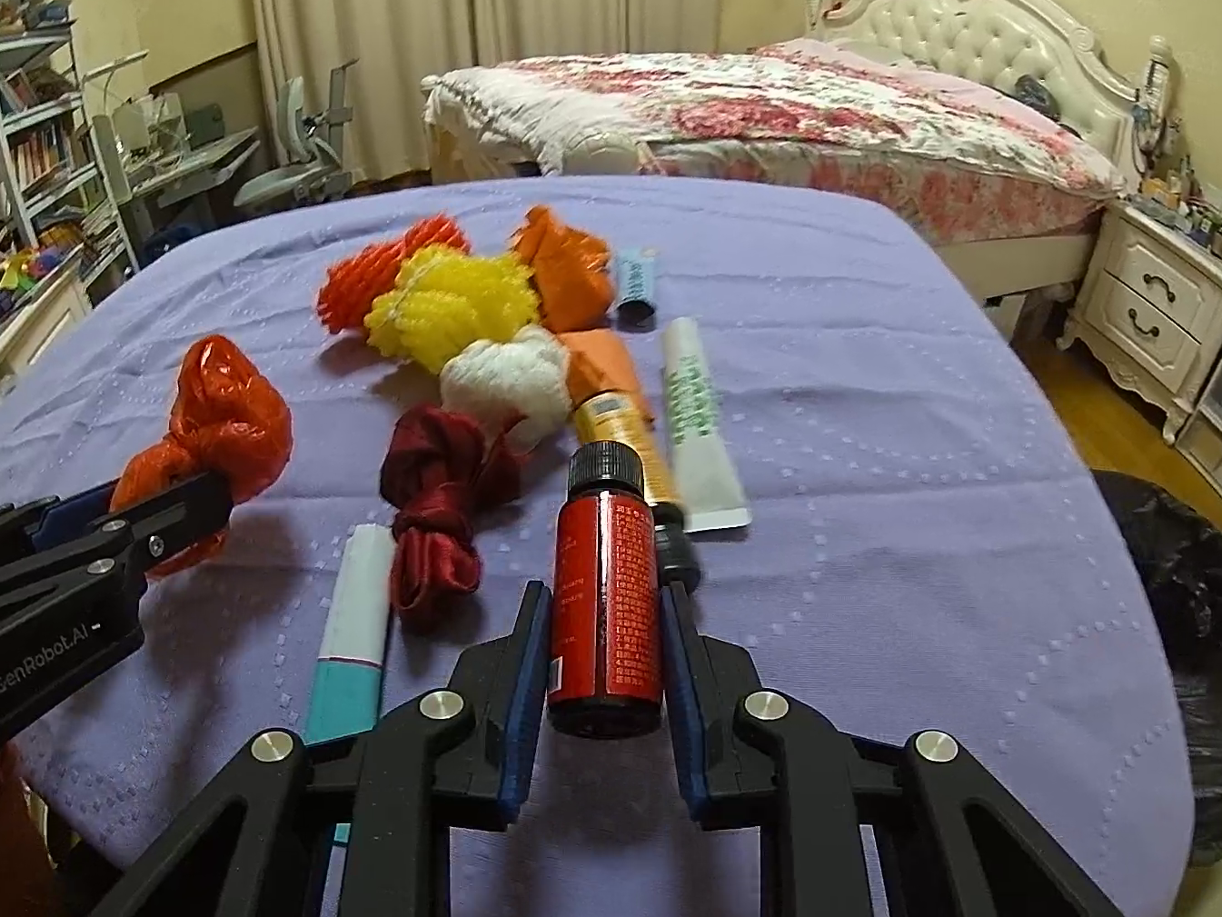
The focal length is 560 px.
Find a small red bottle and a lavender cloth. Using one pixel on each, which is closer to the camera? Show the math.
Small red bottle: pixel (602, 632), depth ≈ 10.3 cm
Lavender cloth: pixel (930, 563), depth ≈ 15.5 cm
Depths: 10.3 < 15.5
Closer to the camera: small red bottle
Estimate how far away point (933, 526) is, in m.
0.16
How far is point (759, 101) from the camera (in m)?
0.74
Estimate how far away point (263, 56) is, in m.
1.73
